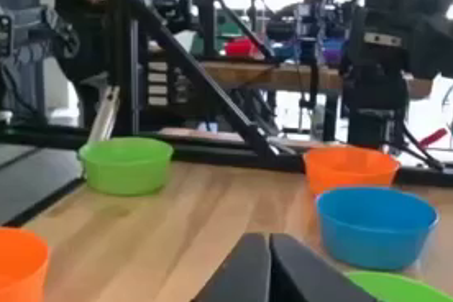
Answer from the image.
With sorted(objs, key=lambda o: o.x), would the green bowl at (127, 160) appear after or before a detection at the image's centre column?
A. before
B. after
A.
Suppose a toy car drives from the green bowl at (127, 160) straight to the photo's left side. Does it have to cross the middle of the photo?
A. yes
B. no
B.
